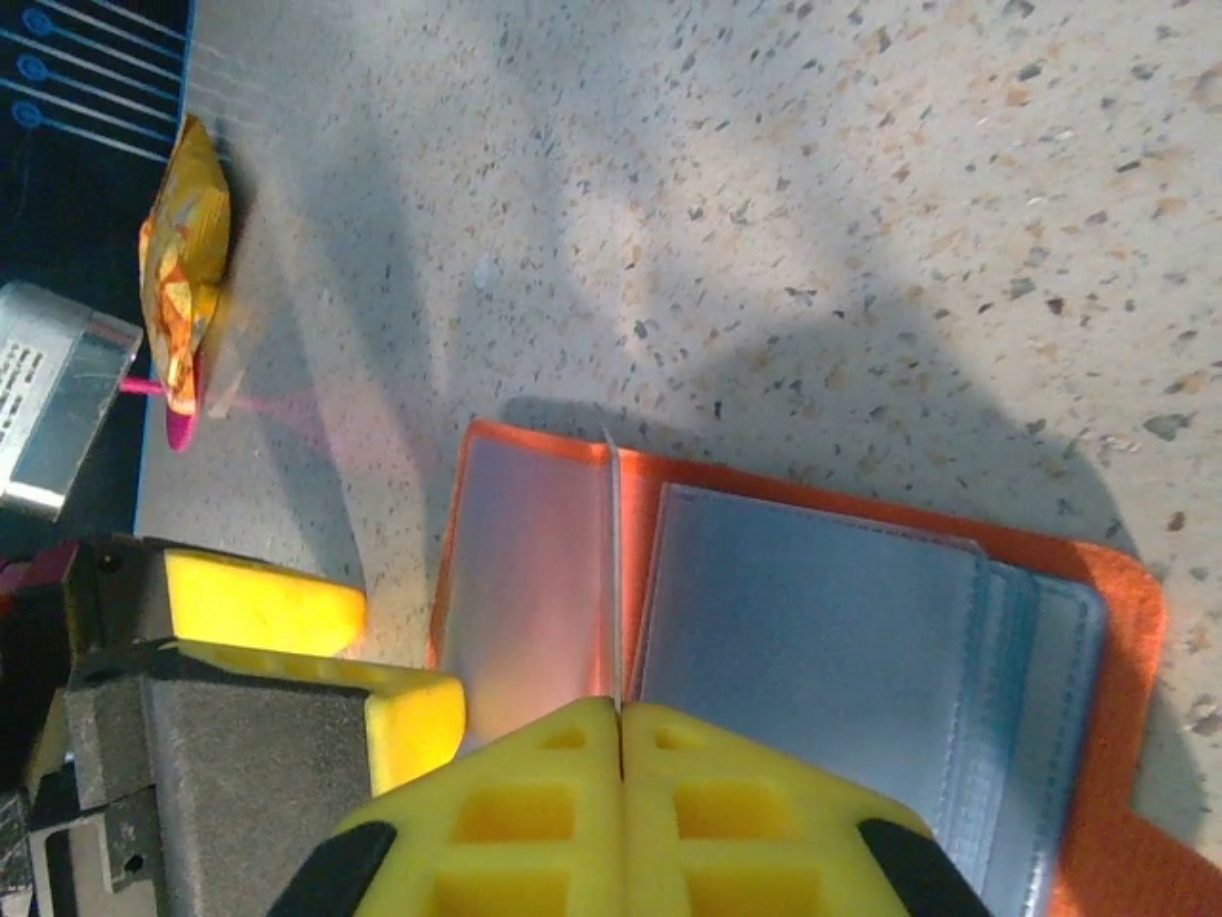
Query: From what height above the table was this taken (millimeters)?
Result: The lens's height over the table is 110 millimeters.
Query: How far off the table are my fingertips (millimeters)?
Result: To bring its tips level with the table, the hand must descend 43 millimeters.
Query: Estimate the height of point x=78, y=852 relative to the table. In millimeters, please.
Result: Point x=78, y=852 is 87 millimeters above the table.
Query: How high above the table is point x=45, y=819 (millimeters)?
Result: Measured up from the table, point x=45, y=819 is at 92 millimeters.
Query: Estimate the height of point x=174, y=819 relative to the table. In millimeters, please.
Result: Point x=174, y=819 is 76 millimeters above the table.
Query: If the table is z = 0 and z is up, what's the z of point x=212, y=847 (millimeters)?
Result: Relative to the table, the height of point x=212, y=847 is 71 millimeters.
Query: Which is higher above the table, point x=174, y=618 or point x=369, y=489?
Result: The one that's higher is point x=174, y=618.
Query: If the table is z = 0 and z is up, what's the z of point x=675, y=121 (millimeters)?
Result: Relative to the table, the height of point x=675, y=121 is 0 millimeters.
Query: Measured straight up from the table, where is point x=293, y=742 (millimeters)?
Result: Point x=293, y=742 is 60 millimeters above the table.
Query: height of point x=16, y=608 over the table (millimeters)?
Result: Measured up from the table, point x=16, y=608 is at 95 millimeters.
